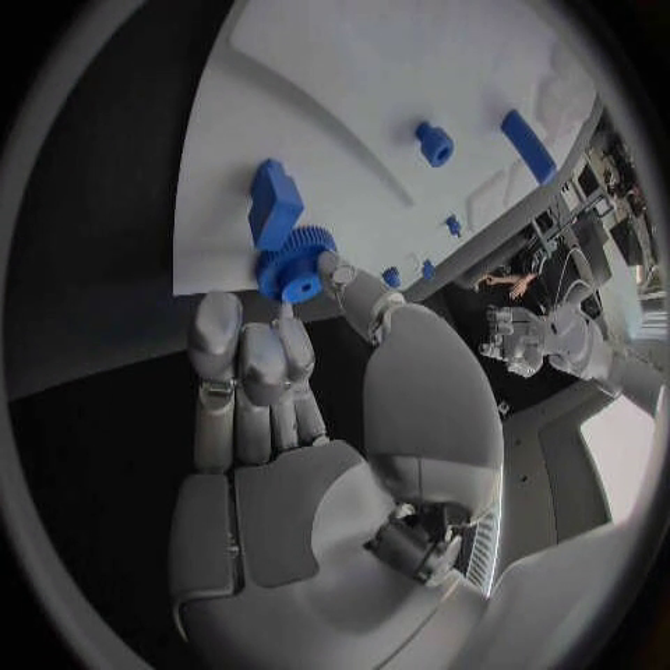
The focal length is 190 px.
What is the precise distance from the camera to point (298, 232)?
0.107 m

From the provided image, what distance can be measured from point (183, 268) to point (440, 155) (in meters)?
0.141

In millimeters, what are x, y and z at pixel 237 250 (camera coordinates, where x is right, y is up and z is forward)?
(-54, 40, 101)

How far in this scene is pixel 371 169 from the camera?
9.0 cm

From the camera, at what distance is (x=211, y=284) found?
0.363ft

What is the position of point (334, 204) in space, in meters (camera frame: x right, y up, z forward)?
(0.003, 0.063, 0.104)

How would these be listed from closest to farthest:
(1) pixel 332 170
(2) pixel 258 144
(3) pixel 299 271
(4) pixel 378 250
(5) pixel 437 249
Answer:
1. (2) pixel 258 144
2. (1) pixel 332 170
3. (3) pixel 299 271
4. (4) pixel 378 250
5. (5) pixel 437 249

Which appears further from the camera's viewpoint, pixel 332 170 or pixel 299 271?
pixel 299 271

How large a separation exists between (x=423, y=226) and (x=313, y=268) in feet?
0.444

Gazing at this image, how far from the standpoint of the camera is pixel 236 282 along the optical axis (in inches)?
4.90

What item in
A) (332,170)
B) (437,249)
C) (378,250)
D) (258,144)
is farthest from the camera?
(437,249)

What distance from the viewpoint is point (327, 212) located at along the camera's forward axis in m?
0.108

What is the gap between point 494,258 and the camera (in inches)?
42.07

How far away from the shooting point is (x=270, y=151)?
0.061 m

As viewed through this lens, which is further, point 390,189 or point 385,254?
point 385,254

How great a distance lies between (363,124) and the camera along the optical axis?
64 millimetres

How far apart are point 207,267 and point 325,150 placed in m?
0.085

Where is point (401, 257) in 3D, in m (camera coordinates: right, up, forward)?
(0.091, 0.077, 0.221)

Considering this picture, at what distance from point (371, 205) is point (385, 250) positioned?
3.01 inches

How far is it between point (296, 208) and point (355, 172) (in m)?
0.050

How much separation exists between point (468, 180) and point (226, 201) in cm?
19.1

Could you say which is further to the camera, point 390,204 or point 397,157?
point 390,204

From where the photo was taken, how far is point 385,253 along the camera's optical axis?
19.4cm
